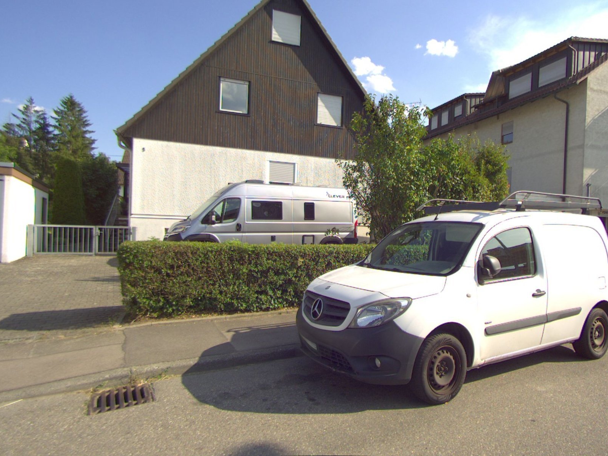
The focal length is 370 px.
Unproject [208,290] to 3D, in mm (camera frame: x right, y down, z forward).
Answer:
(-1412, 902, 5698)

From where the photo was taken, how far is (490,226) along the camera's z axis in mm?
3756

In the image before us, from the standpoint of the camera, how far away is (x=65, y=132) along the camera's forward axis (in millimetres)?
67474

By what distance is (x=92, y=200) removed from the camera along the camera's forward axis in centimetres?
2059

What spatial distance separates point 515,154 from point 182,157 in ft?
62.6

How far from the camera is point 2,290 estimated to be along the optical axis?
7.37 m

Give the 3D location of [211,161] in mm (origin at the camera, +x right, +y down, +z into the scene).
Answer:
(-3306, -2311, 13782)

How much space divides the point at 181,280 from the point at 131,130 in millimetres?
9467

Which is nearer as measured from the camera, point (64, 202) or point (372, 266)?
point (372, 266)

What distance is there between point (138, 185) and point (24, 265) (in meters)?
4.11

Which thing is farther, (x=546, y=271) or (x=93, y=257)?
(x=93, y=257)

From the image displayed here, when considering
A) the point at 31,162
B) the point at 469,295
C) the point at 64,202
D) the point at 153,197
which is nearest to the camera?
the point at 469,295

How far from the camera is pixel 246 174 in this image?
1417cm

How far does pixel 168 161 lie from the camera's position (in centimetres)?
1339

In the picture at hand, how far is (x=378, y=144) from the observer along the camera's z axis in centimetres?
865

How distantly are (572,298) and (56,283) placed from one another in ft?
30.2

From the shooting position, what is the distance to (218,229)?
10720mm

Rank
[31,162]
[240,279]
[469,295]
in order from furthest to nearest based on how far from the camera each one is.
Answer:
[31,162], [240,279], [469,295]

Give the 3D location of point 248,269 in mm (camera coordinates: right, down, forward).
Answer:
(-845, 609, 5829)

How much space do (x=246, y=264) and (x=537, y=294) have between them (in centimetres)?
401

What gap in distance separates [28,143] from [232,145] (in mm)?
69102

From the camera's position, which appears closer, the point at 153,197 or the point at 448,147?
the point at 448,147

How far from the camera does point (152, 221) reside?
43.6 ft
